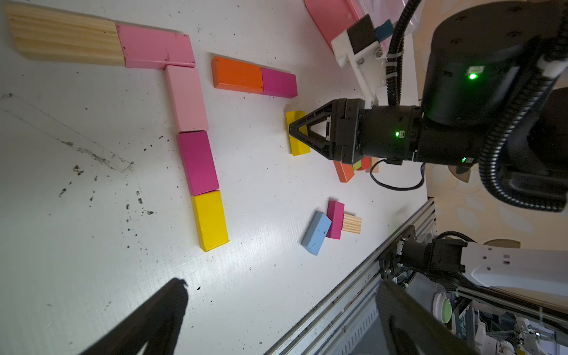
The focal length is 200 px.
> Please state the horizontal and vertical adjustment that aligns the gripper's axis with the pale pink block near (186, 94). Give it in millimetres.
Left by 98mm; up by 67mm.
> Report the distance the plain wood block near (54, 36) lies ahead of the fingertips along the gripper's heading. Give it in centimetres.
Approximately 11.4cm.
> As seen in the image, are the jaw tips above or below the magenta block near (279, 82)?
Below.
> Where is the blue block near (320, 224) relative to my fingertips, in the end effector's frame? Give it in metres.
Right by 0.061m; down by 0.120m; forward by 0.188m.
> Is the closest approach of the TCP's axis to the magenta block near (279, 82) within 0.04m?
No.
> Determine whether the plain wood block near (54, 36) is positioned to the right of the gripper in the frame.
No.
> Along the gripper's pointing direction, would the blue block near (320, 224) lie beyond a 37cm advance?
No.
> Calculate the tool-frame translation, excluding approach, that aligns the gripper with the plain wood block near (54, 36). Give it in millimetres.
Left by 170mm; up by 109mm.
